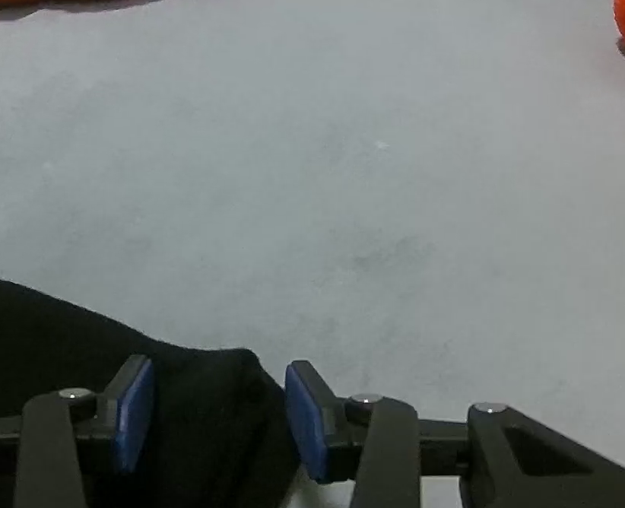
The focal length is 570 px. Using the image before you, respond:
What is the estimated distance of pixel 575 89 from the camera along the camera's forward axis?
40.5cm

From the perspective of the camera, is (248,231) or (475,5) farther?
(475,5)

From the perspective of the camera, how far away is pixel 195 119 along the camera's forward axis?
0.323 m

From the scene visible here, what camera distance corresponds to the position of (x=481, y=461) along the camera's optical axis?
79mm

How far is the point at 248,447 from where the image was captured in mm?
144

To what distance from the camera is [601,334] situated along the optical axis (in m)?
0.222

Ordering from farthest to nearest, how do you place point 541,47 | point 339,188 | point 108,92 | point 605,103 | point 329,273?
point 541,47, point 605,103, point 108,92, point 339,188, point 329,273

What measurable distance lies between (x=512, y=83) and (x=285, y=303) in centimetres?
28.2

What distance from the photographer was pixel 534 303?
0.763 feet

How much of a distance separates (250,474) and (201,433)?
0.059 feet

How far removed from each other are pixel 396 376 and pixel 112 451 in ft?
0.433

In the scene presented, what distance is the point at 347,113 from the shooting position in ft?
1.111

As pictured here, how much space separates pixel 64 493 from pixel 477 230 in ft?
0.774

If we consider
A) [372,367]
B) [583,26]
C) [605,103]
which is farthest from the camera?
[583,26]

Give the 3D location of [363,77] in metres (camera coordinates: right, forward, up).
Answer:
(0.038, 0.380, 0.121)

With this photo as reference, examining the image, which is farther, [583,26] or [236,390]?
[583,26]

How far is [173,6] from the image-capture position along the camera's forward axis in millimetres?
476

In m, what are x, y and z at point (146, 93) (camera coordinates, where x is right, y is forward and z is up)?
(-0.105, 0.343, 0.103)

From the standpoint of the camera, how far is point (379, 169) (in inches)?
11.67

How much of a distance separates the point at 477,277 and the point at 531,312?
0.096ft

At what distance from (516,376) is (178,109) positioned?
0.244m

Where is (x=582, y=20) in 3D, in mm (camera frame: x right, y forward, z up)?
(321, 559, 259)

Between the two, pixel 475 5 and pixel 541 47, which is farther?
pixel 475 5
